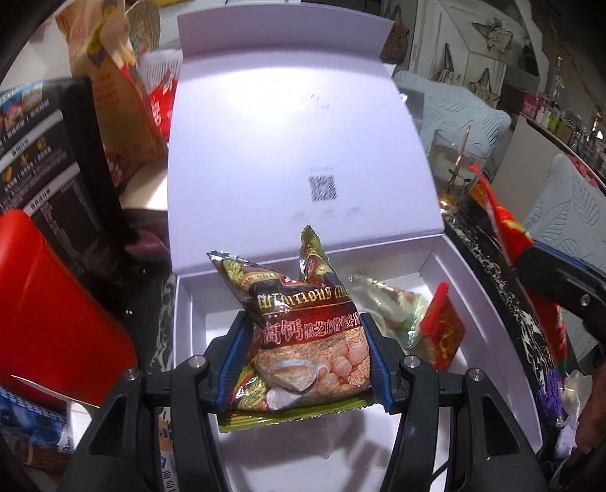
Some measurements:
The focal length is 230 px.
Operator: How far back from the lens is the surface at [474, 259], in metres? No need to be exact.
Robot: Approximately 0.24m.
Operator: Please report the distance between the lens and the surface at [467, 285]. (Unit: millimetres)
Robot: About 158mm.
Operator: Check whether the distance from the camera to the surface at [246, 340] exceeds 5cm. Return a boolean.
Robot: true
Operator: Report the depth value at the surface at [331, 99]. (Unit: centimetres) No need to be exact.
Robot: Maybe 17cm.
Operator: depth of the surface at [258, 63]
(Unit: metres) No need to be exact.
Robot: Roughly 0.16m.
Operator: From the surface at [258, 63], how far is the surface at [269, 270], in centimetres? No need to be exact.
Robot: I get 20cm.
